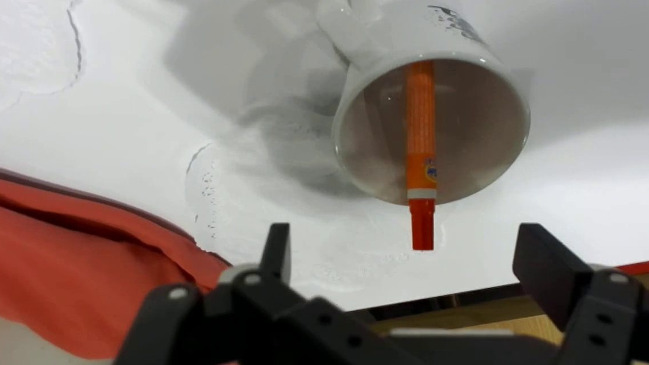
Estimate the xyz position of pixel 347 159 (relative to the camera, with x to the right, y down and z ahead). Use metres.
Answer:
(0.012, -0.012, 0.218)

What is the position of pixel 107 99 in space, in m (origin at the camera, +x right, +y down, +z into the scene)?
(-0.159, -0.060, 0.306)

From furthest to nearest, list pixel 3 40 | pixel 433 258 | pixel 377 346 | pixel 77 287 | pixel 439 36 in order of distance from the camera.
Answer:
1. pixel 433 258
2. pixel 77 287
3. pixel 3 40
4. pixel 439 36
5. pixel 377 346

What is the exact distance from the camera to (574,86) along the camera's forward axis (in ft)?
0.917

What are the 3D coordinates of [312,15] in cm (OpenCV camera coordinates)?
(-0.7, -10.1, 25.5)

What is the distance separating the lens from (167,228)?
1.311 ft

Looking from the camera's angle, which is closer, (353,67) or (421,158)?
(353,67)

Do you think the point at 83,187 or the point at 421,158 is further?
the point at 83,187

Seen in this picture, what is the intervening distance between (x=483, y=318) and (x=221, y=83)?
1.339 feet

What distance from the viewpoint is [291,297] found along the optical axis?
10.3 cm

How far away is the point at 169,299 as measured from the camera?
0.103 m

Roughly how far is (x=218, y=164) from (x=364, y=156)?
15.9 cm

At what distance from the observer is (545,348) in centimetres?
9.0

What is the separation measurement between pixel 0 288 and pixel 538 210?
1.584ft

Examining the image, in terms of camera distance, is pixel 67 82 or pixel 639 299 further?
pixel 67 82

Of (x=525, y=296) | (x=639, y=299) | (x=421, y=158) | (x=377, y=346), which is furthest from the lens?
(x=525, y=296)

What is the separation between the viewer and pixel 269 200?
14.52 inches

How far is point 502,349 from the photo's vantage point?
9.0 centimetres

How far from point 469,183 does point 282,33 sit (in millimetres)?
146

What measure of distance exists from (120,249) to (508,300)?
1.415 ft

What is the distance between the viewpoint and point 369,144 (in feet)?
0.751

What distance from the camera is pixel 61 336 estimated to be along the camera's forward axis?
40.1 centimetres

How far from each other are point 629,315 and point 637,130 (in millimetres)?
269
